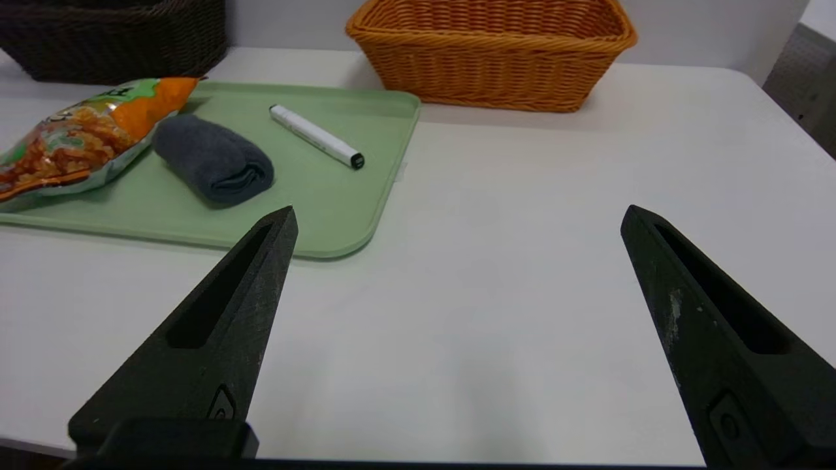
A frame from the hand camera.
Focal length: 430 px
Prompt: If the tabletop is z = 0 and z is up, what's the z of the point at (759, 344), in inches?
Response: about 5.9 in

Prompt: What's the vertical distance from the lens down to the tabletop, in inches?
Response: about 8.6 in

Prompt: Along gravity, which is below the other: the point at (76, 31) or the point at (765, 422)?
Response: the point at (76, 31)

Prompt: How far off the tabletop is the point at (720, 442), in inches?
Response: about 5.5 in

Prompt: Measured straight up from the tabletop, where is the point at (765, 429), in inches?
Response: about 6.0 in

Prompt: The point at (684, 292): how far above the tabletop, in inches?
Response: about 5.9 in

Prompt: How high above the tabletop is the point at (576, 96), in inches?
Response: about 0.8 in

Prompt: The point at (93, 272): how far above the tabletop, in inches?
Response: about 0.0 in

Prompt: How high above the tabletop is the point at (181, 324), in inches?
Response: about 6.1 in

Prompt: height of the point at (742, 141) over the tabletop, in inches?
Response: about 0.0 in

